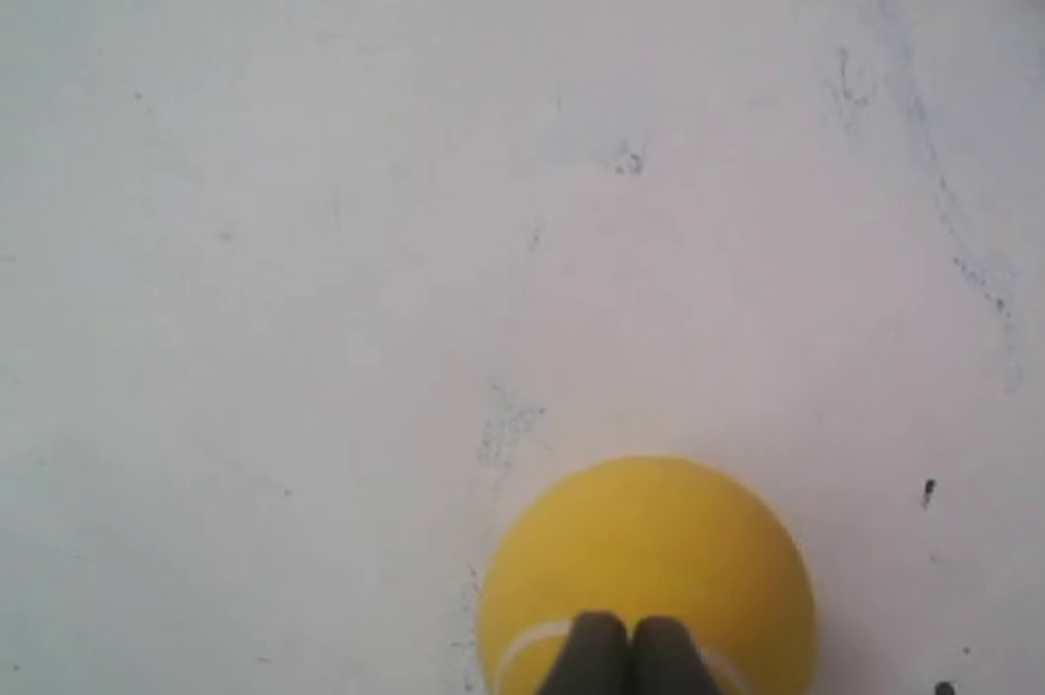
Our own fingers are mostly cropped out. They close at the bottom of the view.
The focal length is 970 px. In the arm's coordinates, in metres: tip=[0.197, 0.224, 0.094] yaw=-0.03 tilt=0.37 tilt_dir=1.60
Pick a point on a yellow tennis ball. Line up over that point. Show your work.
Yellow tennis ball: at (639, 538)
Spot straight below the gripper: (627, 591)
Error right in the image ≈ 0.003 m
Error up in the image ≈ 0.016 m
Image right, in the arm's axes = (cos(yaw), sin(yaw)) = (cos(-0.03), sin(-0.03)) = (1.000, -0.030)
Image up, in the arm's axes = (-sin(yaw), cos(yaw)) = (0.030, 1.000)
Move = error right * image right + error up * image up = 0.003 * (1.000, -0.030) + 0.016 * (0.030, 1.000) = (0.003, 0.016) m
New position = tip + move = (0.197, 0.224) + (0.003, 0.016) = (0.200, 0.240) m
Distance to move = sqrt(0.003^2 + 0.016^2) = 0.016 m
Lined up already (within 0.02 m)? 0.016 < 0.02, so yes
